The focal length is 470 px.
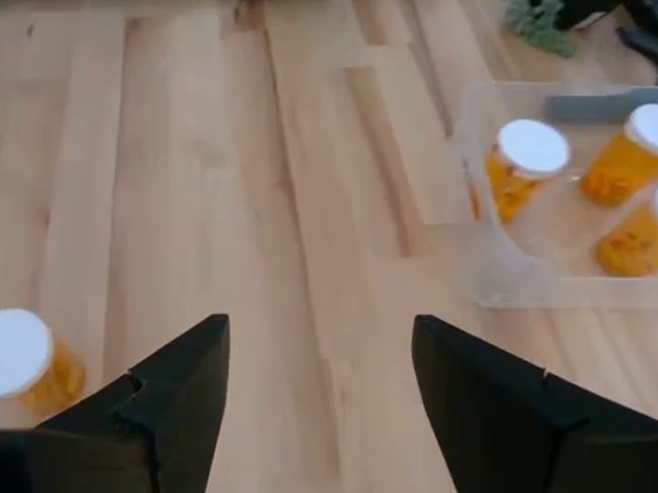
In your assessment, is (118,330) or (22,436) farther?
(118,330)

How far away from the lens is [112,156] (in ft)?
1.183

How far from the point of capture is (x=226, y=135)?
0.384 metres

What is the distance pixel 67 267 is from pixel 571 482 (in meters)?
0.327

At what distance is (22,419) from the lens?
0.849 ft

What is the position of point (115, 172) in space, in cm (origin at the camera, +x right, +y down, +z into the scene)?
(-16.9, -5.9, 35.4)

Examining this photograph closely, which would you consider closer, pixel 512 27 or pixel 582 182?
pixel 582 182

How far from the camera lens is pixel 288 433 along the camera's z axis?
0.902 ft

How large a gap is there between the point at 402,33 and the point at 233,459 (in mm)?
416

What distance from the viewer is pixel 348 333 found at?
31.1 cm

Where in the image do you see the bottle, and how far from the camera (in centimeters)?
(9, 359), 21.4 centimeters

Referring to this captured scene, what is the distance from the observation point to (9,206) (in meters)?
0.327

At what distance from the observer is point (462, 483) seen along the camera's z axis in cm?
8.7

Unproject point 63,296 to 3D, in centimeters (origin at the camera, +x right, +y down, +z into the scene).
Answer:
(-18.0, 3.4, 29.9)

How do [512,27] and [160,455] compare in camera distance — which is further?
[512,27]

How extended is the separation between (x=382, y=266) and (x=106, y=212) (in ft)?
0.683

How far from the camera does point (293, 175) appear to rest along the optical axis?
14.61 inches

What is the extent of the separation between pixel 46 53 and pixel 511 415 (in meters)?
0.489
